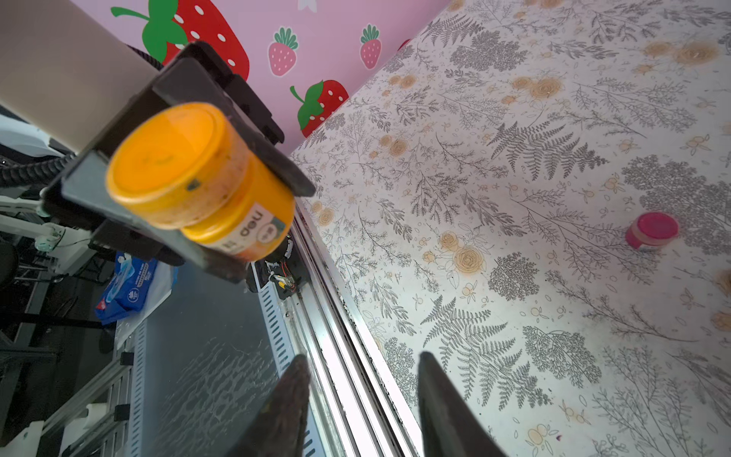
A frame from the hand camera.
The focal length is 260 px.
Work out whether, in its camera frame, the gripper shifts up or down to point straight at the lid located at x=168, y=148. Answer in a sentence. To aim directly at the lid located at x=168, y=148, the end effector must shift, in its own camera frame, up.
From the wrist camera, does the jar located at x=186, y=175 show up left or right of the gripper? Answer in a sentence. For alignment with the jar located at x=186, y=175, the direction of travel is left.
What is the lateral distance, with direction, from the gripper tips to the lid located at x=168, y=148? Answer in a sentence. In the left-right direction, the lid located at x=168, y=148 is displaced from the claw by 0.050 m left.
I want to point straight at the jar located at x=186, y=175. In my camera view, up or down? Answer in a sentence. In my own camera frame, to point at the jar located at x=186, y=175 I have to go up.
